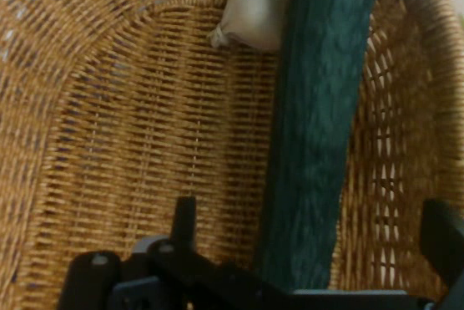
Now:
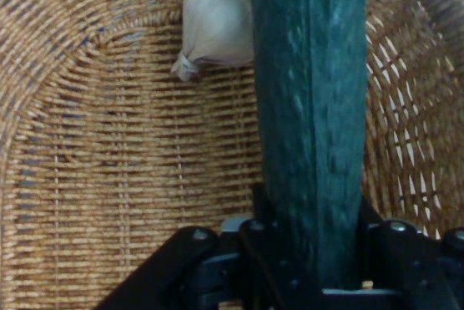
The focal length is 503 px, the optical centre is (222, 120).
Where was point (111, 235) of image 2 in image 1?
[132, 166]
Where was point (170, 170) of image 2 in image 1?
[190, 125]
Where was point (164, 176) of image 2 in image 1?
[184, 129]
